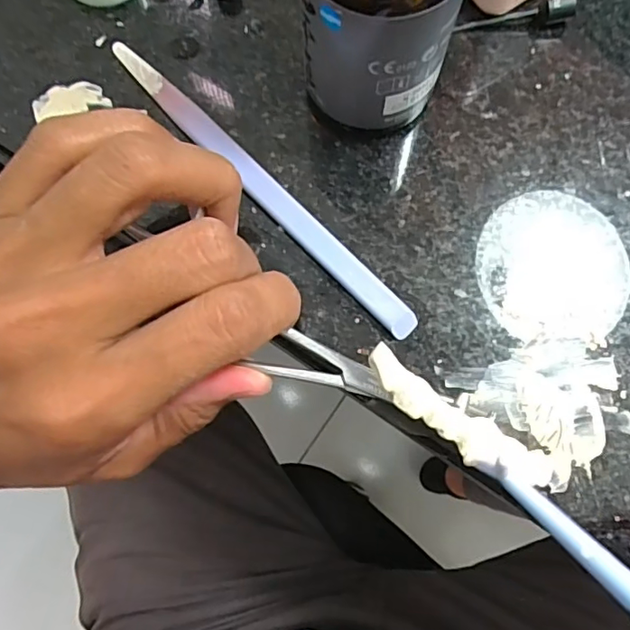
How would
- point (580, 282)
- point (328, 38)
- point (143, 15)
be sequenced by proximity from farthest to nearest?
point (143, 15), point (580, 282), point (328, 38)

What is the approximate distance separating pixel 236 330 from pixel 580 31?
164mm

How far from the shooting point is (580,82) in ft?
0.622

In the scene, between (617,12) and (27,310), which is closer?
(27,310)

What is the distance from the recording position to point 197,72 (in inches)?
7.60

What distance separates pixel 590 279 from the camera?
17.7cm

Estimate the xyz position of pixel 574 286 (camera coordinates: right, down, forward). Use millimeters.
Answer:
(83, -9, 176)

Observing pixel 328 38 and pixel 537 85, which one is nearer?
pixel 328 38

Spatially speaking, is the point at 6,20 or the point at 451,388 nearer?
the point at 451,388

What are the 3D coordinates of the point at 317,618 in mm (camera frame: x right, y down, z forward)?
(2, 207, 374)

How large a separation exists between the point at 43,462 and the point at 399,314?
0.354 feet

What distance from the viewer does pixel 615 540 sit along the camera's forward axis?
0.162 metres

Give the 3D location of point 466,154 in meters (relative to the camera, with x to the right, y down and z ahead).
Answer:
(0.051, -0.054, 0.186)

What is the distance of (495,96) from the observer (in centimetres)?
19.0

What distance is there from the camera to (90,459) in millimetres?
146

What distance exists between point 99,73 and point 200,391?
0.404 ft

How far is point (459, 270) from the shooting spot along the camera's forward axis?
0.179 m

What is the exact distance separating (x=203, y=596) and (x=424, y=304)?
1.044 feet

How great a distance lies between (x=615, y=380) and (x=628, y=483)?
0.101 feet

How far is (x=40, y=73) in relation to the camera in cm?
19.5

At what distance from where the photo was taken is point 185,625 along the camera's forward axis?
386mm

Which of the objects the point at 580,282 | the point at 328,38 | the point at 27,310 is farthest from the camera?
the point at 580,282
